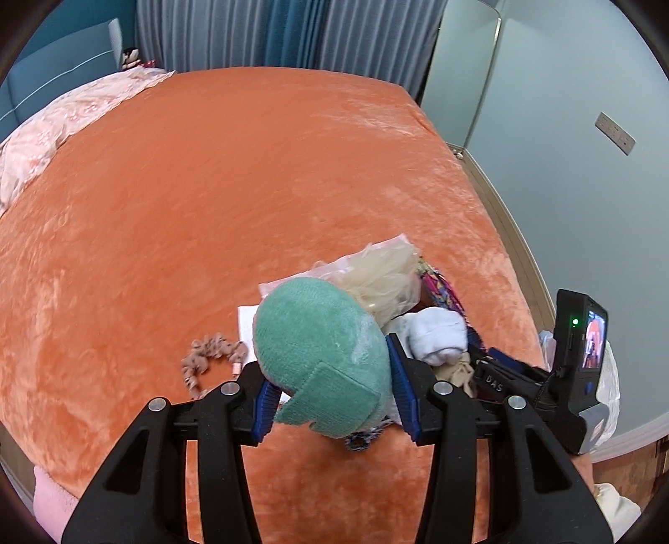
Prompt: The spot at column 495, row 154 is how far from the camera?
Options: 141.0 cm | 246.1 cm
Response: 141.0 cm

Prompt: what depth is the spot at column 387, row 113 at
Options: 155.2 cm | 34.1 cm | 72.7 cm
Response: 72.7 cm

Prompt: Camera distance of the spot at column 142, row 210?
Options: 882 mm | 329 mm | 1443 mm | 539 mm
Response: 329 mm

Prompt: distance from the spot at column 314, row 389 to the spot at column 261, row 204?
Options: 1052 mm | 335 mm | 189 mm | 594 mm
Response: 335 mm

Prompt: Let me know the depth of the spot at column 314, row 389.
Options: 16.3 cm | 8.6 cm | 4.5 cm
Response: 8.6 cm

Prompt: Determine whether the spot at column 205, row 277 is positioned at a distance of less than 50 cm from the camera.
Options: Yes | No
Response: Yes

